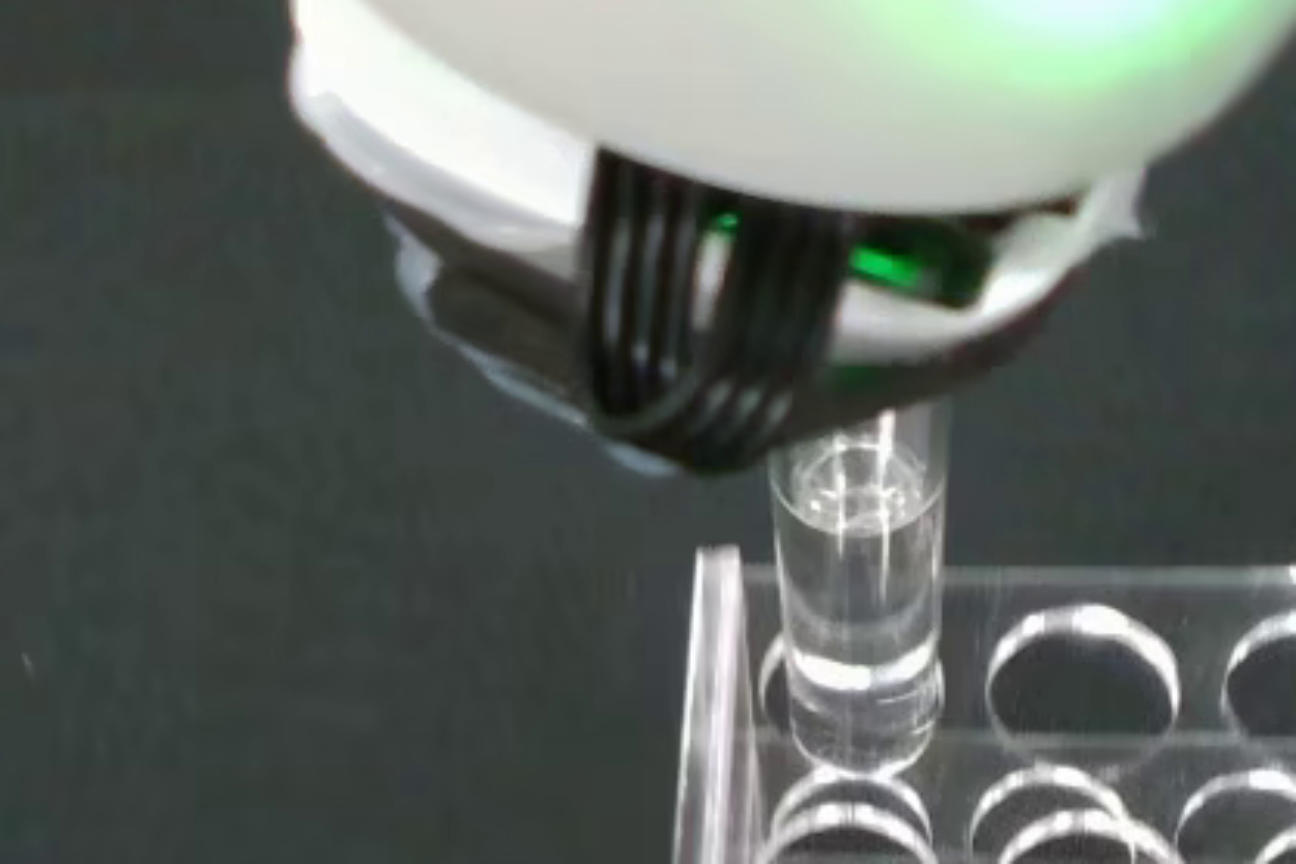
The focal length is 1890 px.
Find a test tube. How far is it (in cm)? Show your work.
Pixel: (856, 592)
Endpoints: (778, 584), (940, 584)
Apparent span = 940 − 778 = 162 px
True span ≈ 1.6 cm
Distance = focal length × true span ÷ apparent span = 1890 × 1.6 ÷ 162 = 18.7 cm
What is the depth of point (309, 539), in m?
0.317
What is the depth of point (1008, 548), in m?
0.301
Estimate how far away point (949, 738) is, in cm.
28.0
